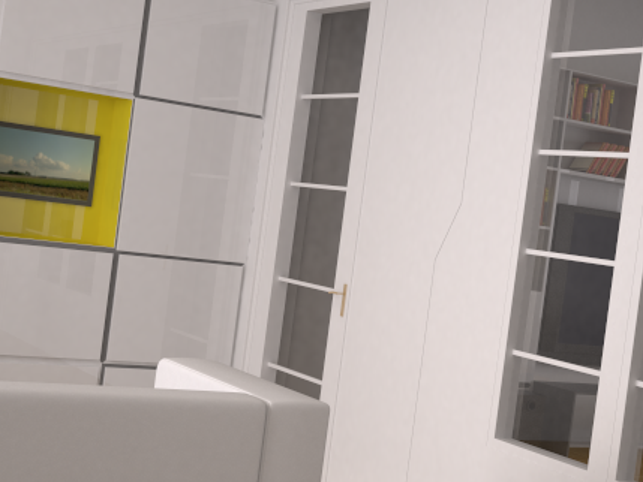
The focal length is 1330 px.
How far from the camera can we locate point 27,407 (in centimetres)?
315

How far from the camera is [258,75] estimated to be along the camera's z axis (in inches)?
295

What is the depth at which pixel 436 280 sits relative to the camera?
228 inches

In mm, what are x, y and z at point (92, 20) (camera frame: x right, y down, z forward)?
(-1167, -1137, 7056)

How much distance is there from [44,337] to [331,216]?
1697mm

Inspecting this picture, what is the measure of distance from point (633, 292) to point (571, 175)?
2.12ft

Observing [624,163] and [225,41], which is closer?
[624,163]

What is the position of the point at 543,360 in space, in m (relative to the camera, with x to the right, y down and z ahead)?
(0.87, 0.47, 5.13)

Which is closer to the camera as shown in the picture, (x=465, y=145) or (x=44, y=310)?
(x=465, y=145)

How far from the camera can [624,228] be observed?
15.5 feet

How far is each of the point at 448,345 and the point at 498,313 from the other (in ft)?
1.23

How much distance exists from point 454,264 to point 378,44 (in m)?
1.34

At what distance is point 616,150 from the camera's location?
192 inches

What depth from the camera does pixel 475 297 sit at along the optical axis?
5.52m

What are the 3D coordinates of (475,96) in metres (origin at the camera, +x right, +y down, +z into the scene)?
(0.66, -0.62, 5.68)

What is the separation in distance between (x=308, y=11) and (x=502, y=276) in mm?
2426

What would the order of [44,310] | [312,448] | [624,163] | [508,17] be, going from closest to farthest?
[312,448]
[624,163]
[508,17]
[44,310]

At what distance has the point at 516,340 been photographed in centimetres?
531

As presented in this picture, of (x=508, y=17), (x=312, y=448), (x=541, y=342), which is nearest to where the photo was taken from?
(x=312, y=448)

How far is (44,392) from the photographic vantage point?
10.4 feet

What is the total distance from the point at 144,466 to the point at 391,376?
2.87 m

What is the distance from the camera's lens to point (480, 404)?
5412 millimetres

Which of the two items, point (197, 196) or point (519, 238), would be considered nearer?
point (519, 238)
